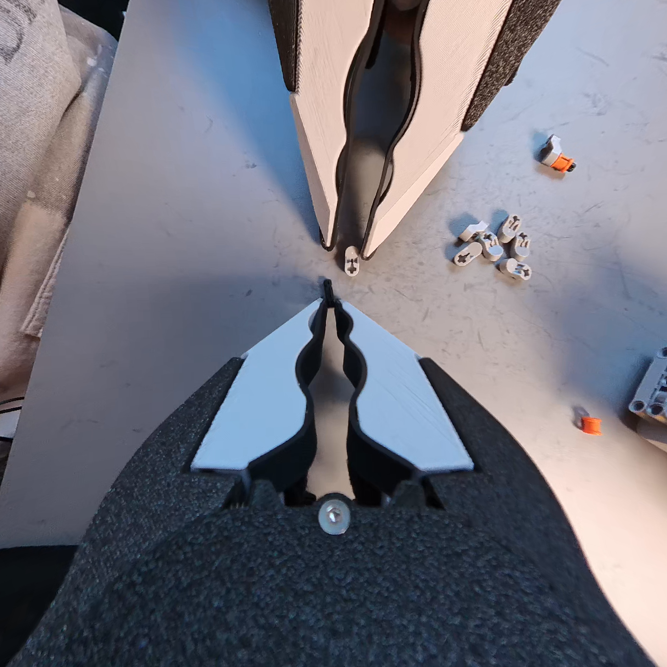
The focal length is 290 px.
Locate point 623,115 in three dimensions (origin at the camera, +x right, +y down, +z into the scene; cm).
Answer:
(16.8, -12.7, 16.4)

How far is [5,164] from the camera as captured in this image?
0.432 feet

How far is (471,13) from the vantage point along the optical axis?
8.8cm

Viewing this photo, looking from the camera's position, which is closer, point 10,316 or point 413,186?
point 413,186

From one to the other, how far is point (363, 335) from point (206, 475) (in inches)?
2.66

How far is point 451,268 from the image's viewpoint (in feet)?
0.517

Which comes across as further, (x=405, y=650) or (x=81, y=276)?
(x=81, y=276)

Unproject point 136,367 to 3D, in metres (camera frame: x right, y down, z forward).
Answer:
(-0.104, 0.018, 0.152)

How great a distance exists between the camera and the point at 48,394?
150 mm

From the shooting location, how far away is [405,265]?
15.7 centimetres

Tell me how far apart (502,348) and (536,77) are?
0.526ft

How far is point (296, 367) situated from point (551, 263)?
156 millimetres

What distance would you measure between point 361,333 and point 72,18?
279mm

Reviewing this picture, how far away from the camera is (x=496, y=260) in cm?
15.8

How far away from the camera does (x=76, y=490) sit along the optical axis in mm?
147

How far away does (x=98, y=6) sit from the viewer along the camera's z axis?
10.89 inches

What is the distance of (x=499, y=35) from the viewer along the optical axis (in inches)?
3.57

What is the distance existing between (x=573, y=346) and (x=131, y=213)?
0.829ft

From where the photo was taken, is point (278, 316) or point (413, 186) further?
point (278, 316)

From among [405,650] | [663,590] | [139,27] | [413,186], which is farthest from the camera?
[139,27]

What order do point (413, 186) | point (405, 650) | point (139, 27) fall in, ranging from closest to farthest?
point (405, 650) < point (413, 186) < point (139, 27)

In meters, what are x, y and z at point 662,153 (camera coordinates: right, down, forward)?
(0.189, -0.104, 0.163)
